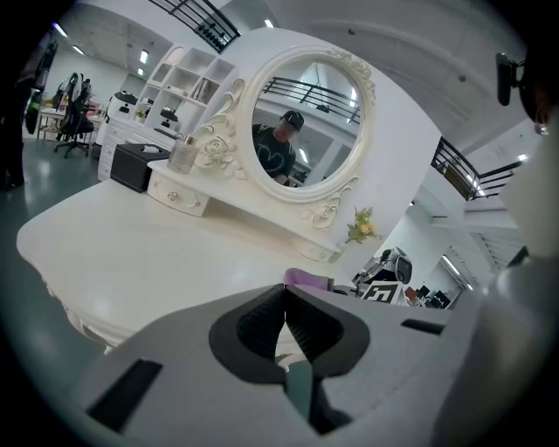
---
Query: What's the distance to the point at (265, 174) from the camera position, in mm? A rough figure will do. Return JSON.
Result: {"value_mm": 436}
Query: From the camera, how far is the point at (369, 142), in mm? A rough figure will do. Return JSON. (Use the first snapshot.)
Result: {"value_mm": 490}
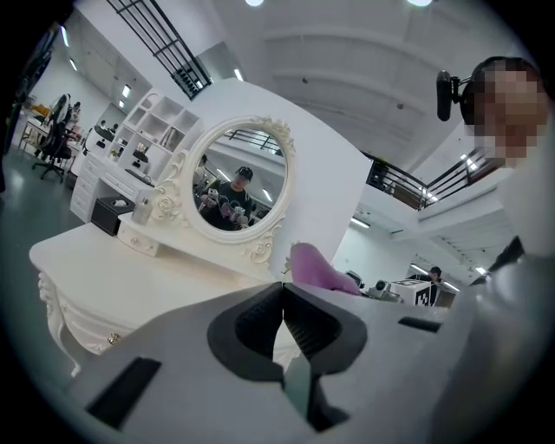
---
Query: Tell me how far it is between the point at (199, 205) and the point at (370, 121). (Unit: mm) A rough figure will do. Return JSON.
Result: {"value_mm": 5800}
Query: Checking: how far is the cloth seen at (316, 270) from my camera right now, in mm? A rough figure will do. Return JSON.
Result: {"value_mm": 174}
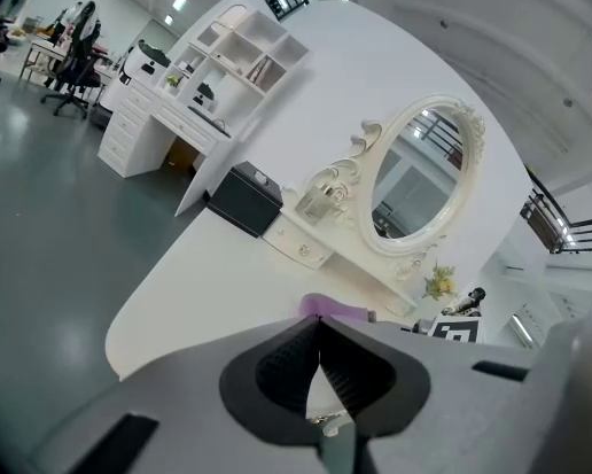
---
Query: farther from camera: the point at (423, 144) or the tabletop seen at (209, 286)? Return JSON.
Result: {"value": "point at (423, 144)"}
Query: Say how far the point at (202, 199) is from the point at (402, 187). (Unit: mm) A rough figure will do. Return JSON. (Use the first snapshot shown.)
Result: {"value_mm": 1038}
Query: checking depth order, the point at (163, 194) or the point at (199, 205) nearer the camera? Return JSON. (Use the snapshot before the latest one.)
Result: {"value": "point at (163, 194)"}
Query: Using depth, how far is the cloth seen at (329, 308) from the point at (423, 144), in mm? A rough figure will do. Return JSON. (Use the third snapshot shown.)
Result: {"value_mm": 3816}
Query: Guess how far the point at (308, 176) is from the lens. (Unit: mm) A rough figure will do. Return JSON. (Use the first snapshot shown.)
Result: {"value_mm": 3145}
